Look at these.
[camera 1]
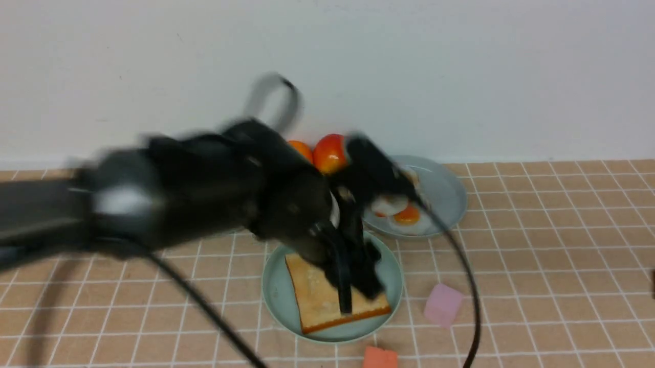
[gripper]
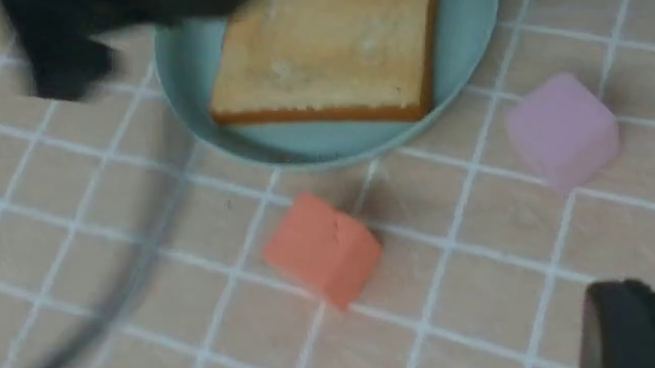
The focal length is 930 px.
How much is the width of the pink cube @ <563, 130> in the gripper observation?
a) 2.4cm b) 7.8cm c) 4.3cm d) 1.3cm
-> c) 4.3cm
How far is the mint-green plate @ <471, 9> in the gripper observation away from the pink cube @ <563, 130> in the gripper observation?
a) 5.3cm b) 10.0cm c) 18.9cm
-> b) 10.0cm
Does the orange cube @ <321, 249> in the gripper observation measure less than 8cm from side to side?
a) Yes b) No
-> a) Yes
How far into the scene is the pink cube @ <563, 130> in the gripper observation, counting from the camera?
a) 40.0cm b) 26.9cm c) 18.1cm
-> a) 40.0cm
